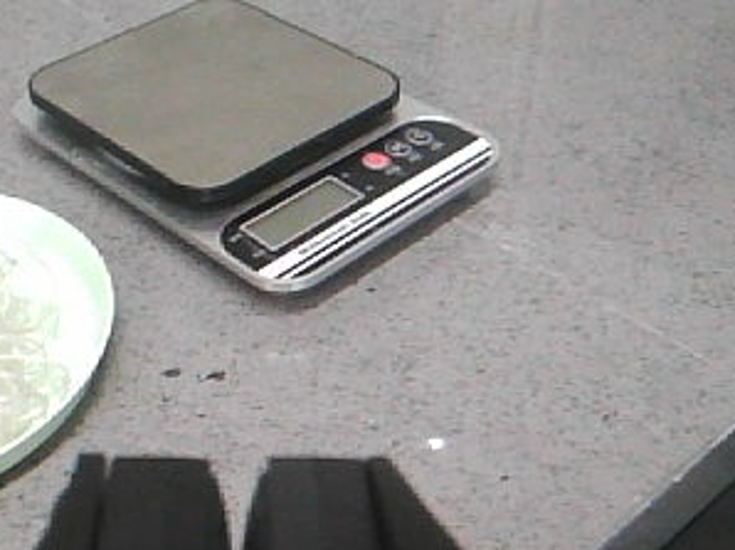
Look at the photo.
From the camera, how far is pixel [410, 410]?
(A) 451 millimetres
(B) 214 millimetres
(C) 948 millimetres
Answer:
(A)
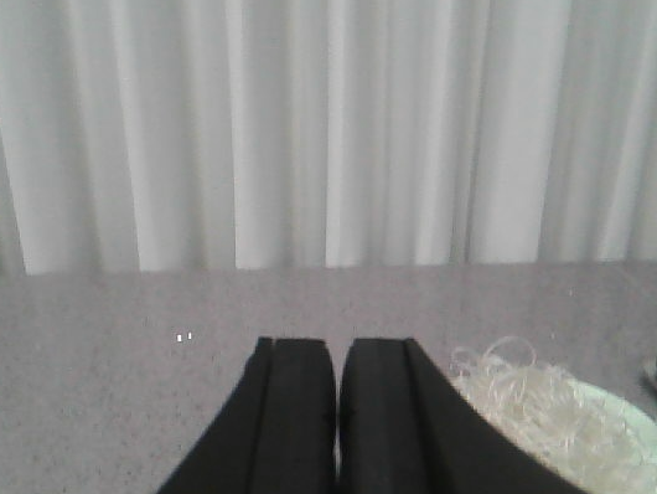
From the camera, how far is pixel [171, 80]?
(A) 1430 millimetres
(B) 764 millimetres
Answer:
(B)
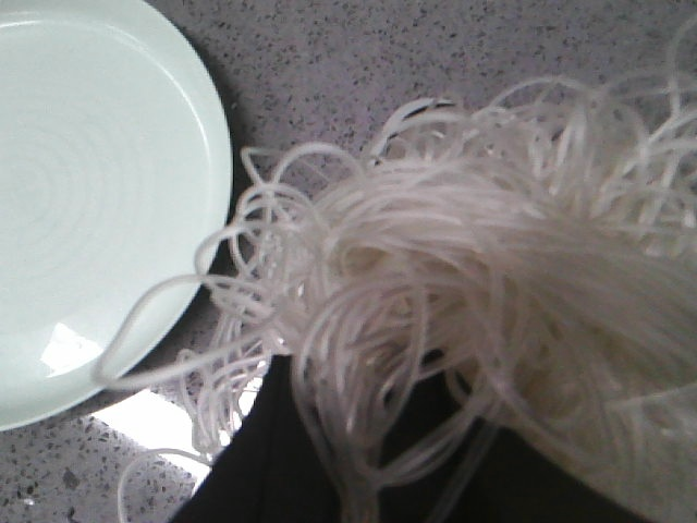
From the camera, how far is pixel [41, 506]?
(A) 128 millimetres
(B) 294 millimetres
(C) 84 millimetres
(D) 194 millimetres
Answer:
(D)
